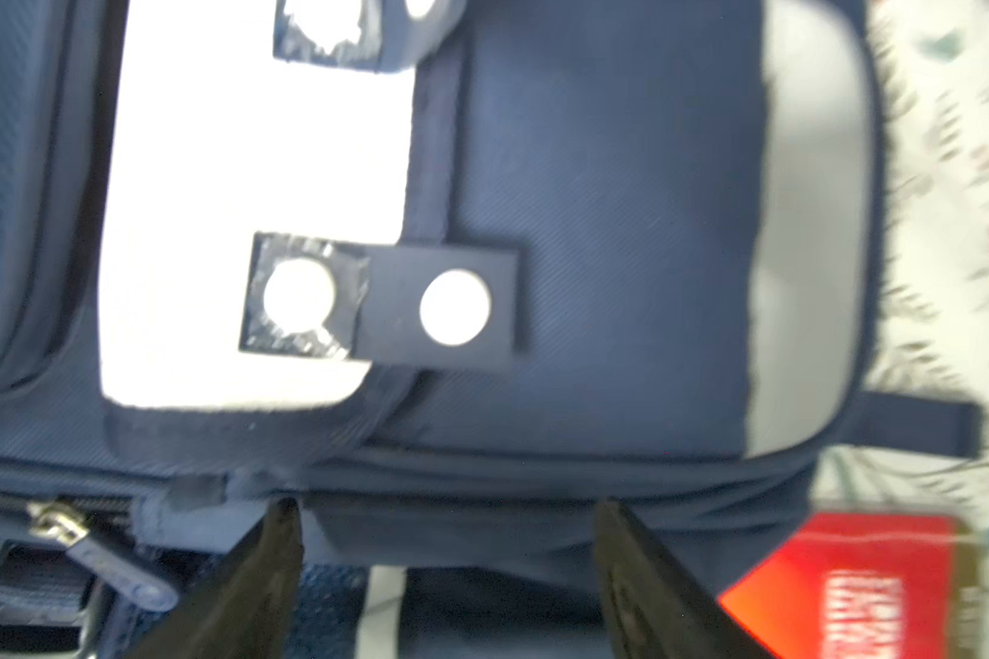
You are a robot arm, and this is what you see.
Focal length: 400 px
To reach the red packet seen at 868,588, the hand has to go right.
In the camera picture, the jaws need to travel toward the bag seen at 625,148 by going up.
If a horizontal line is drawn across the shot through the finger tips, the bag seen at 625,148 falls above it.
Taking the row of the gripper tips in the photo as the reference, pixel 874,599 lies below it.
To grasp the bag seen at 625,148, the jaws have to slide right.
